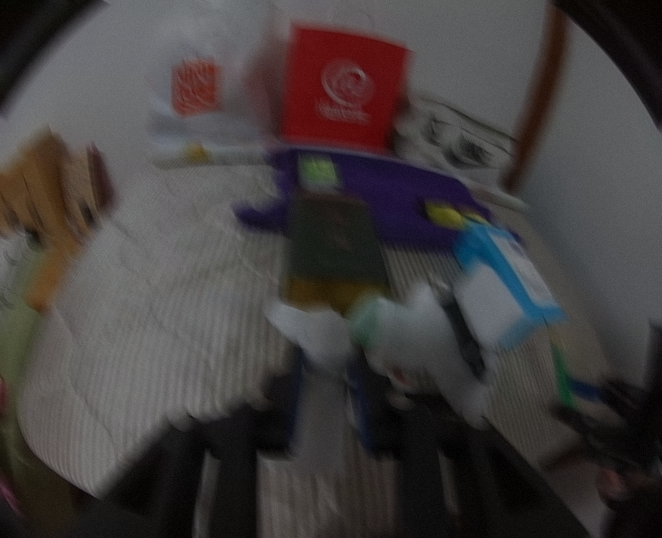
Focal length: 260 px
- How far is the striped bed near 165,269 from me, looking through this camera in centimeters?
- 22.8 centimetres
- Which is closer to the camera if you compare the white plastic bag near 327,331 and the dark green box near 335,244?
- the white plastic bag
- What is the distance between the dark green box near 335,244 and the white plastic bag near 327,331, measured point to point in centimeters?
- 9.6 centimetres
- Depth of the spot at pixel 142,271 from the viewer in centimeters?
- 22.2 centimetres
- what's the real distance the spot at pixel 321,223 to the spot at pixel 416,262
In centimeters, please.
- 14.5 centimetres
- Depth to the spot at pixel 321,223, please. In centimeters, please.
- 20.8 centimetres
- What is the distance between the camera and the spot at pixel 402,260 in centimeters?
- 29.4 centimetres
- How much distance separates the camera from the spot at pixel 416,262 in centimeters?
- 29.6 centimetres
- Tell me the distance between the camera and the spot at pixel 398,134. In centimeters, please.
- 47.9 centimetres
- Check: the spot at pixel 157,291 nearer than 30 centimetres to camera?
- yes
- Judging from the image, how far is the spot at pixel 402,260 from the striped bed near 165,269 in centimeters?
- 26.9 centimetres
